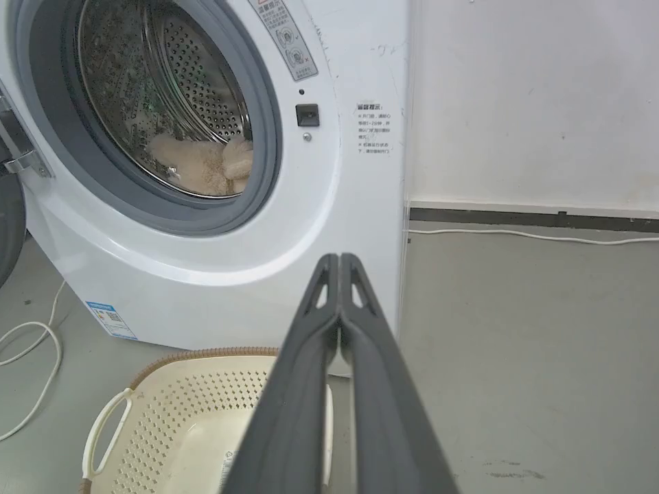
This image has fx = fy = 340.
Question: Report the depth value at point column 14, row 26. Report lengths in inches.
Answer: 13.7

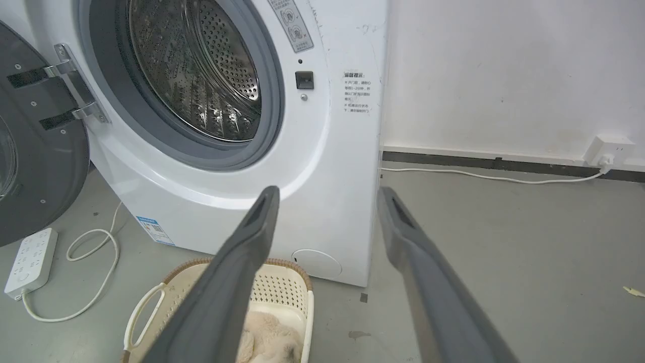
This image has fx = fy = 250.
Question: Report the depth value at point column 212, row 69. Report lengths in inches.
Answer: 23.7

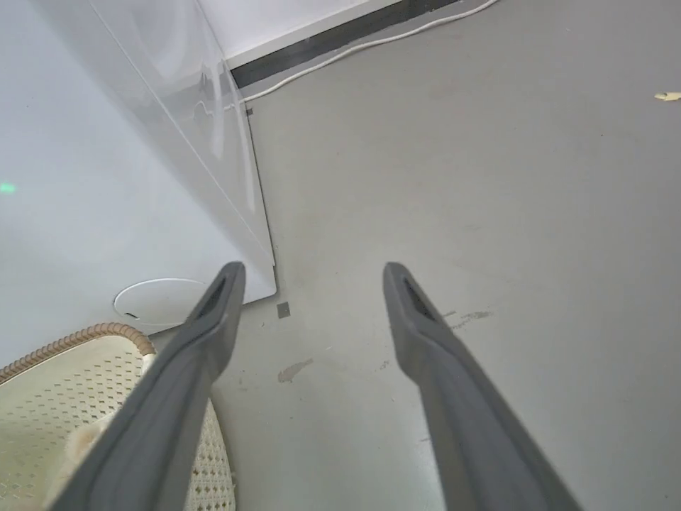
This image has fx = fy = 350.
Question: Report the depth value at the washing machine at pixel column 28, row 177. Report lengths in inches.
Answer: 8.1

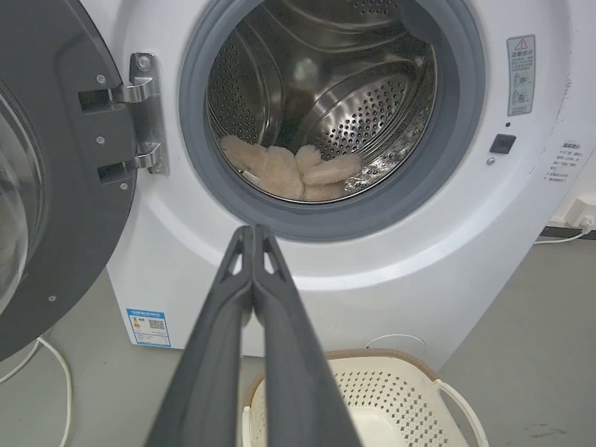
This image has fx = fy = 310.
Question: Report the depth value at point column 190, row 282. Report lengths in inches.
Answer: 18.3

